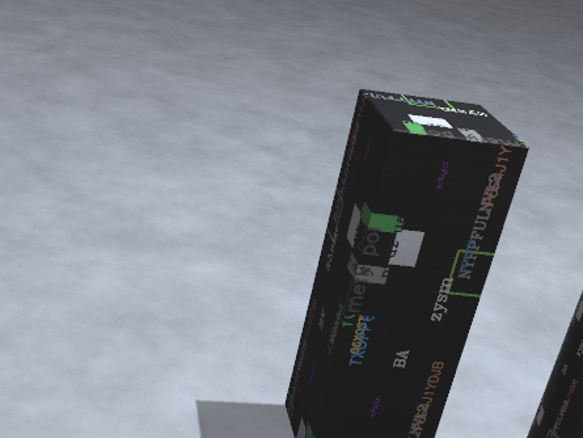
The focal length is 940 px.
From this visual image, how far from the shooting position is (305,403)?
56.0 cm

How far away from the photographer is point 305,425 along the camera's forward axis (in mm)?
555

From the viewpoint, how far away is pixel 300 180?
1002mm

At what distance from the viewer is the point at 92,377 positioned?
59.1cm

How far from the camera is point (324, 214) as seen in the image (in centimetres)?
92.6

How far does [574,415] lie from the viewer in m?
0.505

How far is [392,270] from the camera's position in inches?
19.67

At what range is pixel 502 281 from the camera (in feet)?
2.829
